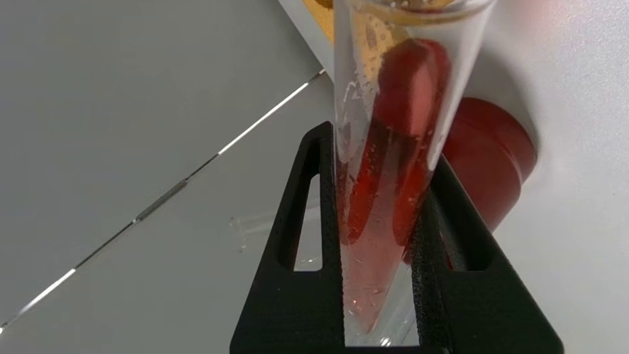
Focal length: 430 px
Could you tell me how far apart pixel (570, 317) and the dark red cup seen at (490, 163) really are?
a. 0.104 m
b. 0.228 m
b
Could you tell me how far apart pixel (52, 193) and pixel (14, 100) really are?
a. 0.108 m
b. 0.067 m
b
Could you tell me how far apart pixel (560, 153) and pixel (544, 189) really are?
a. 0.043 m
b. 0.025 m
a
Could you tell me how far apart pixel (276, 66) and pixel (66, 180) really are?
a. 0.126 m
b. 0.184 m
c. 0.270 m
b
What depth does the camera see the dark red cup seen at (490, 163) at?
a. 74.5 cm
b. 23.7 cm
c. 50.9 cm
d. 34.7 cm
b
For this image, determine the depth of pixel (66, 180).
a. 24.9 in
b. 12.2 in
b
